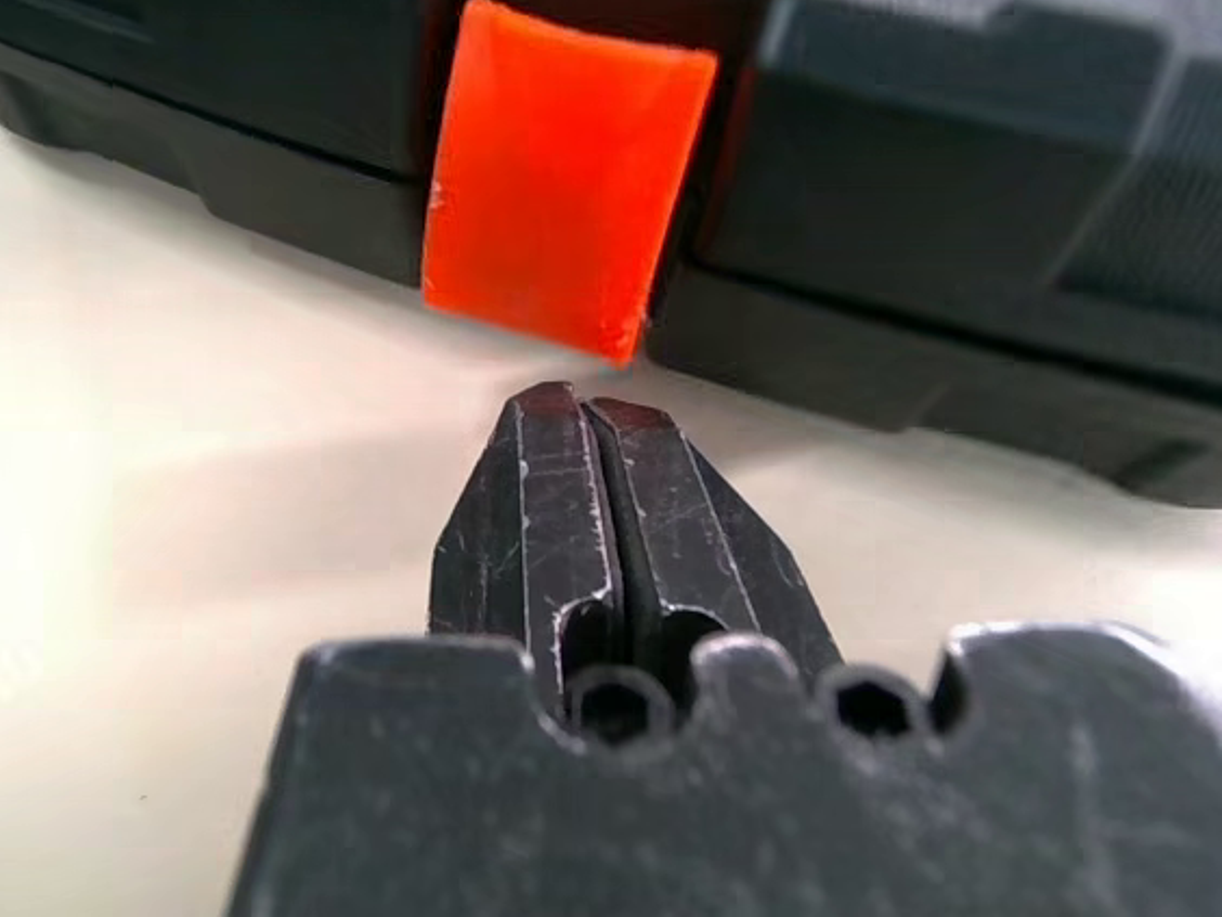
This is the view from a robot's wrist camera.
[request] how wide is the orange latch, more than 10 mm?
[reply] Yes
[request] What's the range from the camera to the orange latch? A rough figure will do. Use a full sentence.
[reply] Looking through the camera, the orange latch is about 90 mm away.
